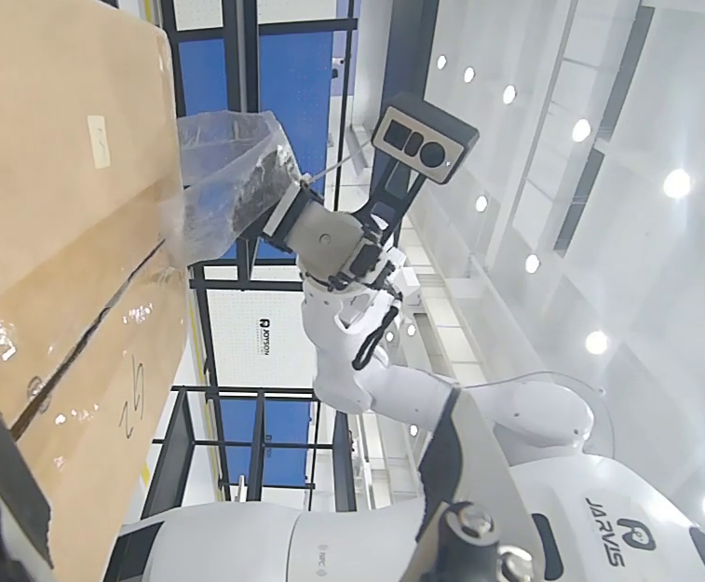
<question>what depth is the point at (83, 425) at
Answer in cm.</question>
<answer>15.6 cm</answer>
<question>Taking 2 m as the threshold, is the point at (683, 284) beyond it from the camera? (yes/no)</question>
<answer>yes</answer>
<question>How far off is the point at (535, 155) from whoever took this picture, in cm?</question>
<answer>548.5 cm</answer>
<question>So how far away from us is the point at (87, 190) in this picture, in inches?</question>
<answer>6.7 in</answer>
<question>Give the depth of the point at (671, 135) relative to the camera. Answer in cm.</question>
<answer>456.5 cm</answer>
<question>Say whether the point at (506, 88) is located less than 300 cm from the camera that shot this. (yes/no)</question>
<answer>no</answer>
